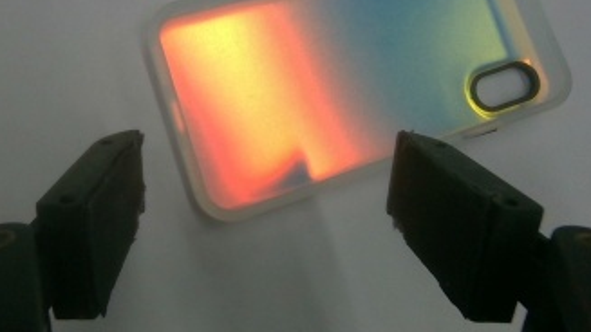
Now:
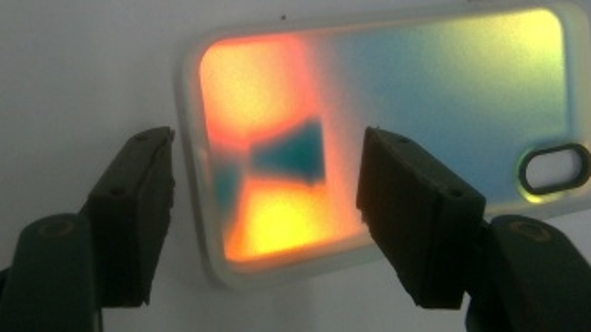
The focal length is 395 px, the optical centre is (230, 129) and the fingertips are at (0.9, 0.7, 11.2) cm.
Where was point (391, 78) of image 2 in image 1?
[334, 30]
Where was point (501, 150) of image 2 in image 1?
[447, 78]
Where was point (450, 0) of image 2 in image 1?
out of view
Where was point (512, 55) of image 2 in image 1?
out of view
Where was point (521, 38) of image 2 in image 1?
out of view
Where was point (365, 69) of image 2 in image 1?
[310, 25]
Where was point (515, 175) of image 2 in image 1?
[468, 98]
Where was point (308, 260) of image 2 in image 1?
[305, 187]
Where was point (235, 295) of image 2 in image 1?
[229, 226]
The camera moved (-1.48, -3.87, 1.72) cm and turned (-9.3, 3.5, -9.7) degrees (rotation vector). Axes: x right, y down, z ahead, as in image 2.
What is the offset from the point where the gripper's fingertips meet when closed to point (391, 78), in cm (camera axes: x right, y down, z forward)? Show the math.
Same point in image 1: (334, 30)
Lens distortion: small
With the camera's turn undone = (334, 30) rotated by (9.3, -3.5, 9.7) degrees = (335, -21)
Parallax in y = -21 - 78 = -99 px
Pixels from centre = -21 - 129 = -150 px
Depth = (focal length · move down - pixels from centre · move ahead) / parallax = (395 · (-3.87) - (-150) · 1.72) / (-99) = (-1528.65 - (-258)) / (-99) = -1270.65 / (-99) = 12.8 cm
Right of the camera = (x - centre x) · depth / focal length = (391 - 230) · 12.8 / 395 = 5.2 cm
Down from the camera = (y - centre y) · depth / focal length = (78 - 129) · 12.8 / 395 = -1.7 cm
From the fingertips = (right, down, depth) - fingertips = (5.2, -1.7, 12.8) - (0.9, 0.7, 11.2) = (4.3, -2.4, 1.6) cm
Between the fingers? no
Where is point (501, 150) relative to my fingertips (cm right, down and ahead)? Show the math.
Same point in image 1: (447, 78)
Lens distortion: small
With the camera's turn undone = (447, 78) rotated by (9.3, -3.5, 9.7) degrees = (433, 50)
Parallax in y = 50 - 150 = -100 px
Pixels from centre = 50 - 129 = -79 px
Depth = (focal length · move down - pixels from centre · move ahead) / parallax = (395 · (-3.87) - (-79) · 1.72) / (-100) = (-1528.65 - (-135.88)) / (-100) = -1392.77 / (-100) = 13.9 cm
Right of the camera = (x - centre x) · depth / focal length = (501 - 230) · 13.9 / 395 = 9.5 cm
Down from the camera = (y - centre y) · depth / focal length = (150 - 129) · 13.9 / 395 = 0.7 cm
From the fingertips = (right, down, depth) - fingertips = (9.5, 0.7, 13.9) - (0.9, 0.7, 11.2) = (8.6, 0.0, 2.7) cm
Between the fingers? no
